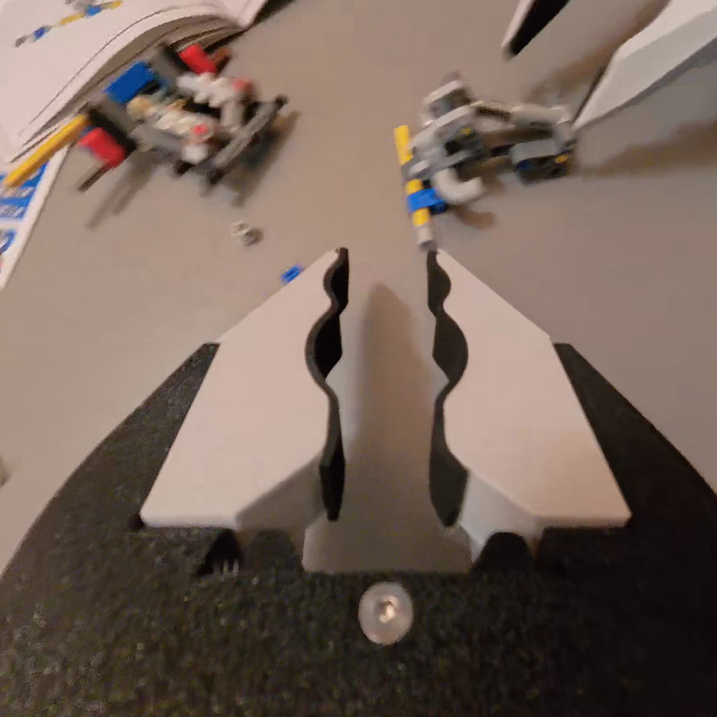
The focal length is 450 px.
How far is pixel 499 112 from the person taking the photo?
5.85 inches

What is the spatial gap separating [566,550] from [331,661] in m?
0.033

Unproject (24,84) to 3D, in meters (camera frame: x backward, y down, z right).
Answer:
(-0.213, -0.132, -0.158)

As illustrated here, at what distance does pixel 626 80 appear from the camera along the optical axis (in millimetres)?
130

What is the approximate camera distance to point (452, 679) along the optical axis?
0.049 meters

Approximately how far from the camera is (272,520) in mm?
70

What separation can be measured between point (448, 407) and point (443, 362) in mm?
30

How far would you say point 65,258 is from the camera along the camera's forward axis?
7.69 inches

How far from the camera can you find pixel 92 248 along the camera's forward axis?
0.195 m

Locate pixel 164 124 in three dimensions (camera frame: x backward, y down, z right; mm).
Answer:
(-177, -95, -77)

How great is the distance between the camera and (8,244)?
20.1 cm

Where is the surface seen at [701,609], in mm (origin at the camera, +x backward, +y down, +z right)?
(-55, 30, 42)

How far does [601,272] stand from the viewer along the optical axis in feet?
0.531

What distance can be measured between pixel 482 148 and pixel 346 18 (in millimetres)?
126

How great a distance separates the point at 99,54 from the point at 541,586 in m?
0.260

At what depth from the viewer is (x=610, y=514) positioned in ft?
0.212

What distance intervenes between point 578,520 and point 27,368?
19.8cm

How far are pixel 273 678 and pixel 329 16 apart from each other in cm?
26.6
